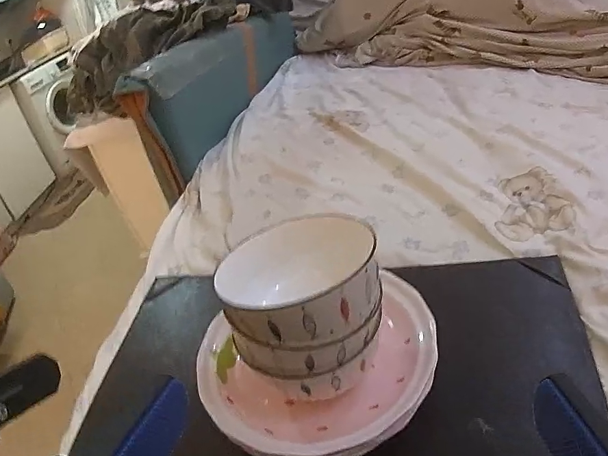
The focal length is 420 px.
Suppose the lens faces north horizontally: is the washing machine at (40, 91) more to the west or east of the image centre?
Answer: West.
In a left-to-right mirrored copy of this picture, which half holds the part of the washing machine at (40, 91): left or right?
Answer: Right.
